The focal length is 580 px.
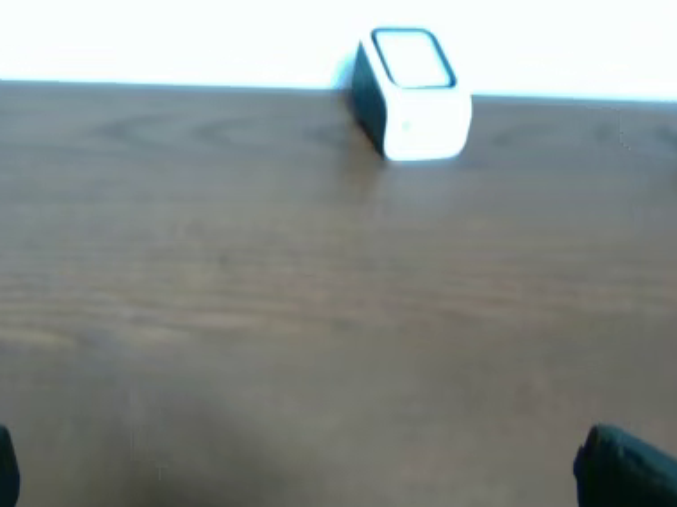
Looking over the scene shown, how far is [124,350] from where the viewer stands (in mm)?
347

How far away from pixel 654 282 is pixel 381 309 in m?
0.24

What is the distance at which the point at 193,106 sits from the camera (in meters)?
0.58

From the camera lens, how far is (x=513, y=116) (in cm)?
67.6

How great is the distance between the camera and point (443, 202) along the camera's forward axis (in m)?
0.53

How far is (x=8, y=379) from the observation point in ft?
1.04

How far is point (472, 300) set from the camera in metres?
0.43

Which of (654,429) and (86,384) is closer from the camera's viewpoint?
(86,384)

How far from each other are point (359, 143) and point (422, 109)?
0.07 m

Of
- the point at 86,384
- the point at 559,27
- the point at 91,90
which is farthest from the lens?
the point at 559,27

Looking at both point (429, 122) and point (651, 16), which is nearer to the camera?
point (429, 122)

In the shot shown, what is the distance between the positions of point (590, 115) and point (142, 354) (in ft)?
1.97

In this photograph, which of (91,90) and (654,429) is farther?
(91,90)

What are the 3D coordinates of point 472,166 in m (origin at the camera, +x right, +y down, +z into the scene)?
(0.129, -0.085, 0.579)

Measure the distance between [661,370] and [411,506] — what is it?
219 mm

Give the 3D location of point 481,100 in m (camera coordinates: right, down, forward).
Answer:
(0.166, -0.180, 0.697)

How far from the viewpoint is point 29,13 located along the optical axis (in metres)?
0.53

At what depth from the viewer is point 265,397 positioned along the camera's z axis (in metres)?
0.34

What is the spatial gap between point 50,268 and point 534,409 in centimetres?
33.2

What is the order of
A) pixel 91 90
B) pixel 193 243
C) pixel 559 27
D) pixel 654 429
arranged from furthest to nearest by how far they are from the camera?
pixel 559 27 → pixel 91 90 → pixel 193 243 → pixel 654 429

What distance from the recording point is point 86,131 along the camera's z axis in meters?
0.52

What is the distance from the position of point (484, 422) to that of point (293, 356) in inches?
4.82

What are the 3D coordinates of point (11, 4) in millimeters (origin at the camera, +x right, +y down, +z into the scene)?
(-307, -235, 518)
